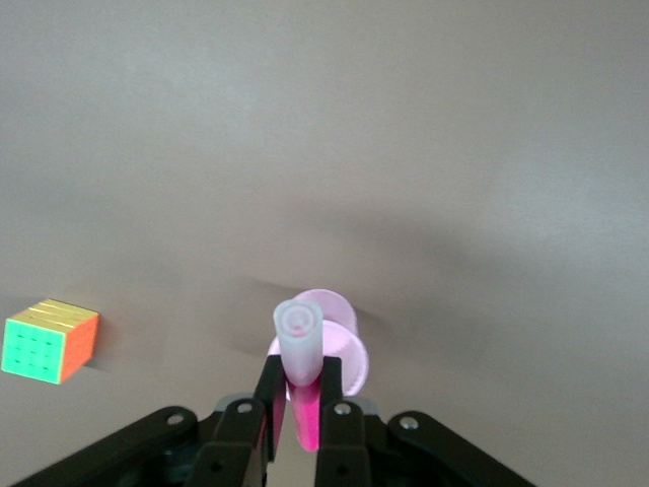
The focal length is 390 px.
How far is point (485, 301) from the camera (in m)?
0.444
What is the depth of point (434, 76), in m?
0.394
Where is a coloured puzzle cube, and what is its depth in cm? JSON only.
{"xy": [51, 337], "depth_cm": 39.4}
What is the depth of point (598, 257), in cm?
43.2
